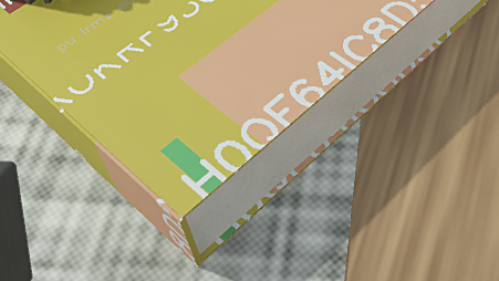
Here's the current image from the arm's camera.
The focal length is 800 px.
### On which side, left or right, of the fingers is the spot at pixel (x=60, y=9)?
Left.

### I need the approach-axis distance from the fingertips to the spot at pixel (x=60, y=9). Report lengths in cm.
~12.7 cm.

### The spot at pixel (x=60, y=9) relative to the end effector axis, up/down, as seen from the wrist camera? Report lengths in cm.
Up by 0.6 cm.

